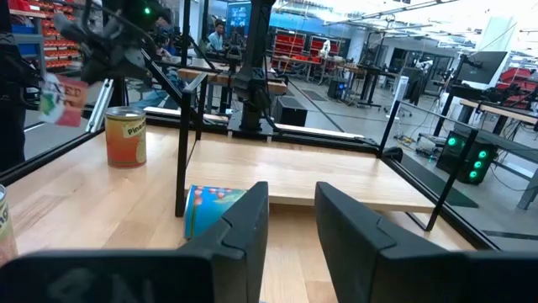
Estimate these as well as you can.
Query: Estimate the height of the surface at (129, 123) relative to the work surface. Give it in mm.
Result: 86
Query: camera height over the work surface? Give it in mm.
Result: 246
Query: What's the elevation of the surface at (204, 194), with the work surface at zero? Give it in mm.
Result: 63
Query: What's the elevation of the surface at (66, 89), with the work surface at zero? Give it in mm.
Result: 119
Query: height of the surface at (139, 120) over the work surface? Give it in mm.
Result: 88
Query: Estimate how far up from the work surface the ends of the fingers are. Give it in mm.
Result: 189
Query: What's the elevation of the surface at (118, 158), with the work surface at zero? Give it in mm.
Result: 19
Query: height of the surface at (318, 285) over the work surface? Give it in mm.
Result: 0
